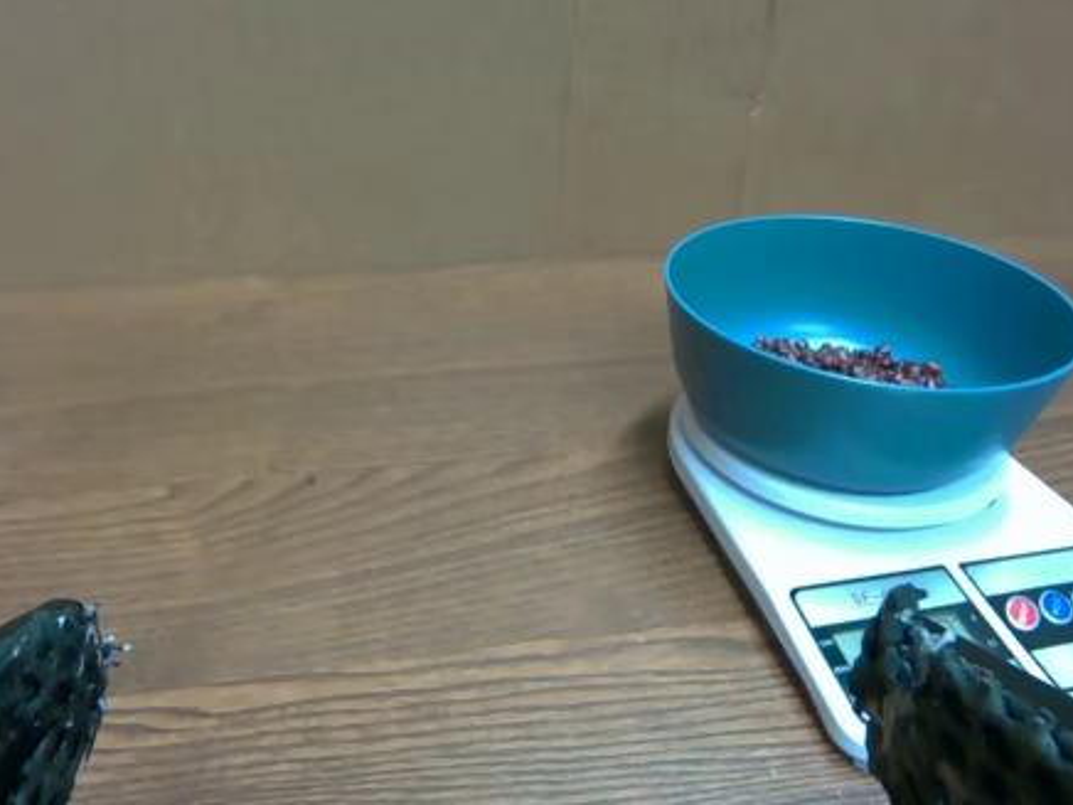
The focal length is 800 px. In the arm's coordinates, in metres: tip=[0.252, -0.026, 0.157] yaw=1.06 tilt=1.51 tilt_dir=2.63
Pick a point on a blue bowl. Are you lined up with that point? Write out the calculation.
Blue bowl: at (852, 284)
Going straight down, the gripper lands: below the image
Error right in the image: about 0.188 m
Error up in the image: about 0.313 m
Image right, in the arm's axes = (cos(yaw), sin(yaw)) = (cos(1.06), sin(1.06)) = (0.489, 0.872)
Image up, in the arm's axes = (-sin(yaw), cos(yaw)) = (-0.872, 0.489)
Move = error right * image right + error up * image up = 0.188 * (0.489, 0.872) + 0.313 * (-0.872, 0.489) = (-0.181, 0.317) m
New position = tip + move = (0.252, -0.026) + (-0.181, 0.317) = (0.071, 0.291) m
Length of the move = sqrt((-0.181)^2 + 0.317^2) = 0.365 m
Lined up (within 0.02 m)? 0.365 >= 0.02, so no
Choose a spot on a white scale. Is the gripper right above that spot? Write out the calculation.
White scale: at (1034, 582)
Going straight down, the gripper lands: below the image
Error right in the image: about 0.211 m
Error up in the image: about 0.156 m
Image right, in the arm's axes = (cos(yaw), sin(yaw)) = (cos(1.06), sin(1.06)) = (0.489, 0.872)
Image up, in the arm's axes = (-sin(yaw), cos(yaw)) = (-0.872, 0.489)
Move = error right * image right + error up * image up = 0.211 * (0.489, 0.872) + 0.156 * (-0.872, 0.489) = (-0.033, 0.260) m
New position = tip + move = (0.252, -0.026) + (-0.033, 0.260) = (0.219, 0.234) m
Length of the move = sqrt((-0.033)^2 + 0.260^2) = 0.262 m
Lined up (within 0.02 m)? 0.262 >= 0.02, so no
